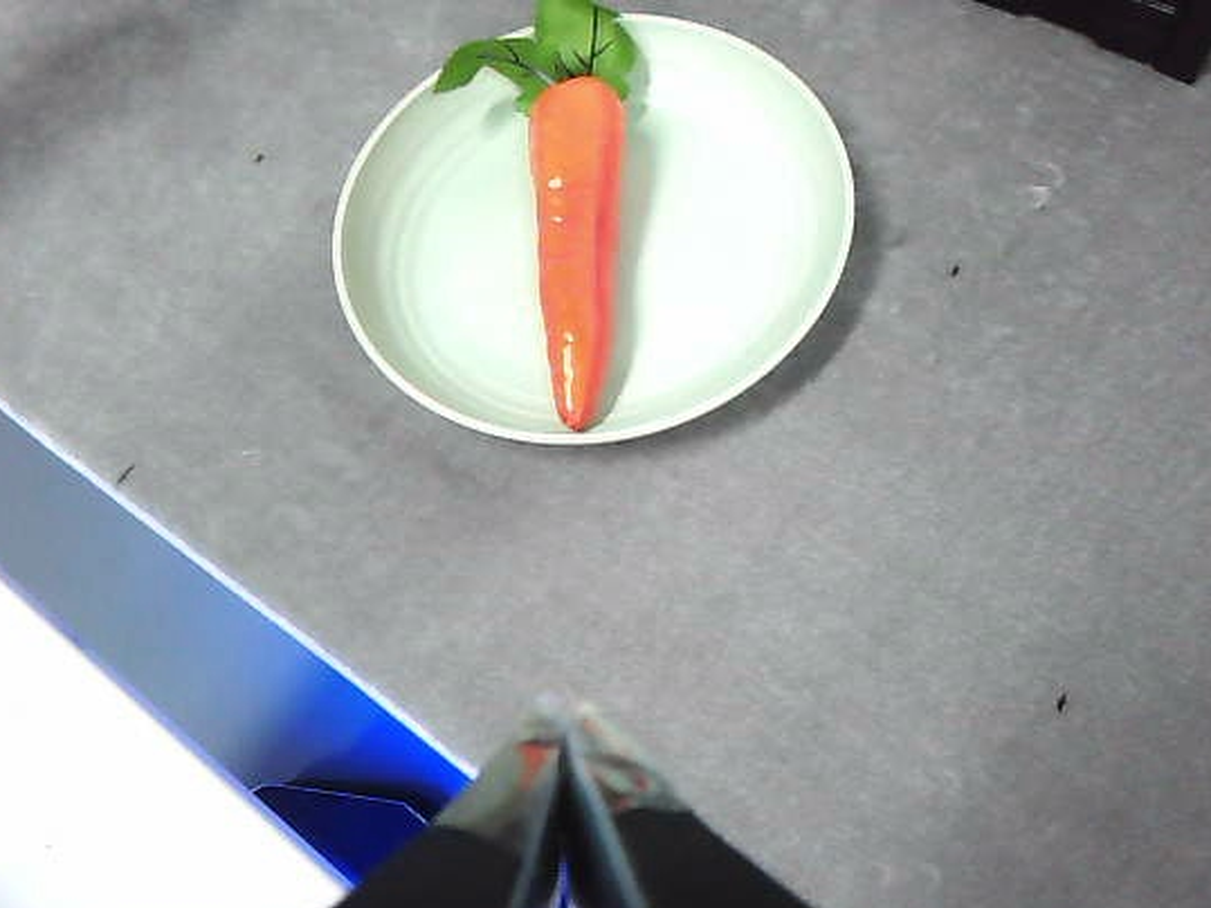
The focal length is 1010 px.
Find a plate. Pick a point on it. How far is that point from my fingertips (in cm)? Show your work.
Where the fingertips would meet: pixel (565, 731), depth ≈ 13.4 cm
Plate: pixel (735, 237), depth ≈ 39.7 cm
Ahead = object depth − fingertip depth = 39.7 − 13.4 = 26.3 cm
Right of the fingertips ≈ 6.6 cm
Down from the fingertips ≈ -14.3 cm
Distance = √(ahead² + right² + down²) = √(26.3² + 6.6² + (-14.3)²) = 30.7 cm
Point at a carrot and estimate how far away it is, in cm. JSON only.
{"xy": [565, 68], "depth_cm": 40.8}
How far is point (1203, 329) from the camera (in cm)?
35.7
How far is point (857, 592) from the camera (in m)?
0.34
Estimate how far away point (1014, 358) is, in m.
0.36
